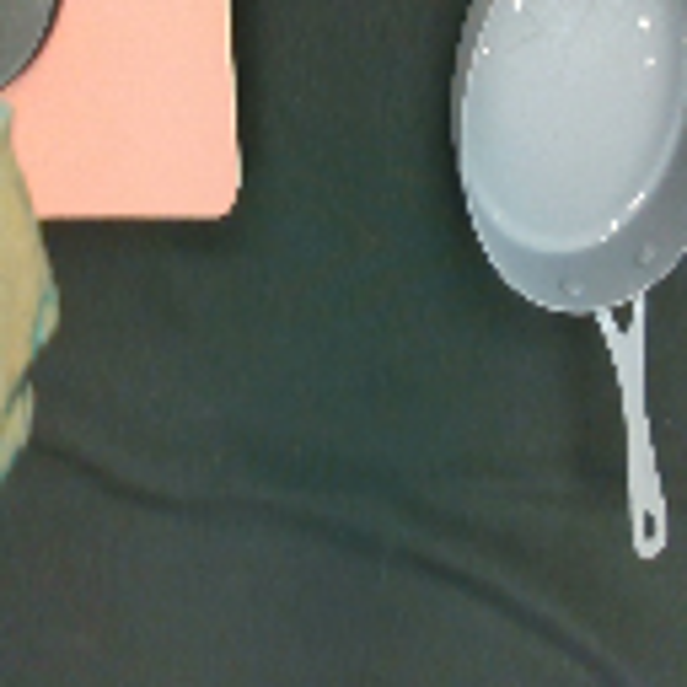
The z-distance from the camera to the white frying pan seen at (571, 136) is 30.1 centimeters.
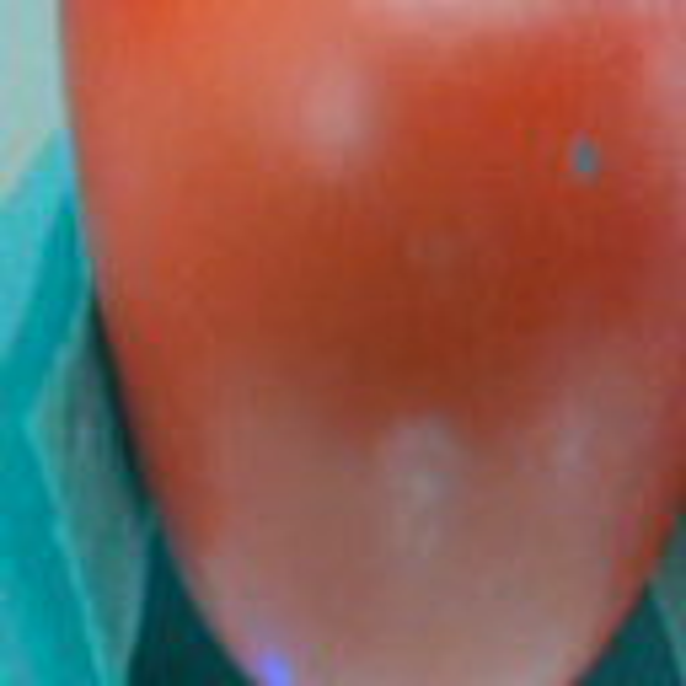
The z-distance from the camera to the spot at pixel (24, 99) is 16.1 centimeters.
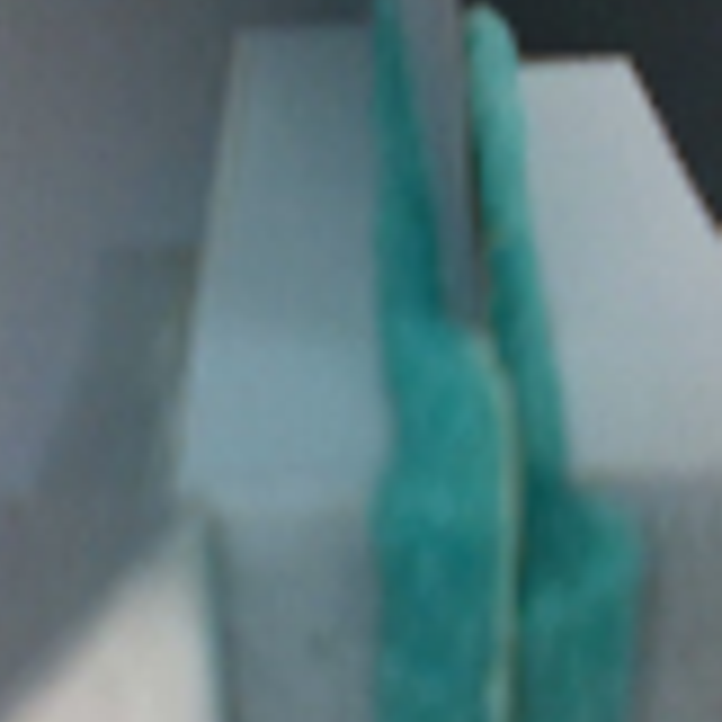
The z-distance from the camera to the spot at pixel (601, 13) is 20.0 centimeters.
